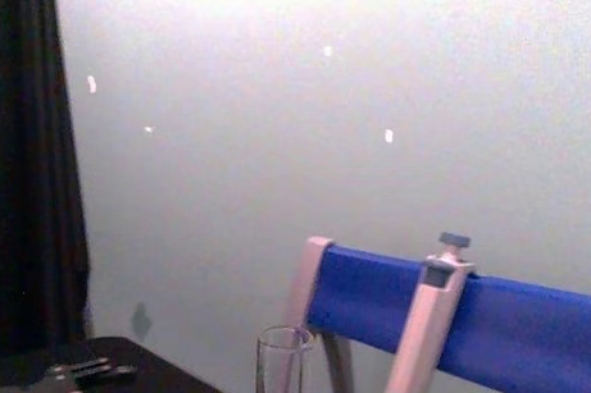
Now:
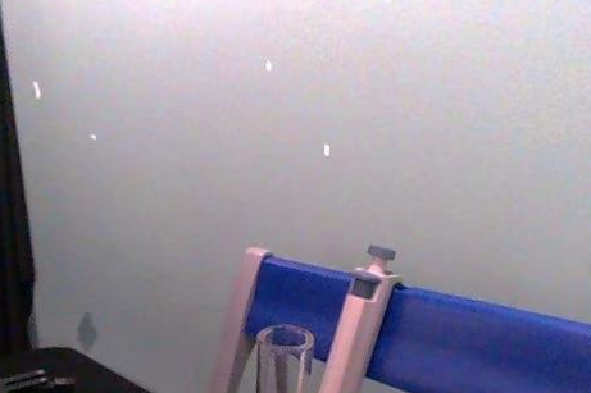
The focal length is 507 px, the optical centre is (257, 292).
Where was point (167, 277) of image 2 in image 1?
[221, 267]
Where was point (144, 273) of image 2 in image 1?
[198, 263]
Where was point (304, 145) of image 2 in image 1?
[364, 131]
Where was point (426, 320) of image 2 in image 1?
[502, 311]
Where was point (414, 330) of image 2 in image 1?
[489, 321]
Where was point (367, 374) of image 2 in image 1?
[438, 366]
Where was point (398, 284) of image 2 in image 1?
[471, 273]
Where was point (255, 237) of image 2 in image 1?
[317, 226]
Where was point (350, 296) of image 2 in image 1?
[422, 285]
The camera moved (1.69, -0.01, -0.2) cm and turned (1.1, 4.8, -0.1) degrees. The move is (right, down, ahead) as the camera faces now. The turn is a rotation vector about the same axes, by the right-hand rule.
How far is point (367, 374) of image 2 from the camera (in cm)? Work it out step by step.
Same point in image 1: (438, 366)
Lens distortion: small
Corrected for the turn = (438, 366) rotated by (-1.1, -4.8, 0.1) degrees = (392, 374)
Disparity in x = 392 - 367 = 25 px
Pixels from centre = 392 - 257 = 135 px
Depth = (focal length × move right - pixels from centre × move ahead) / disparity = (507 × 1.69 - 135 × (-0.2)) / 25 = (856.83 - (-27)) / 25 = 883.83 / 25 = 35.4 cm
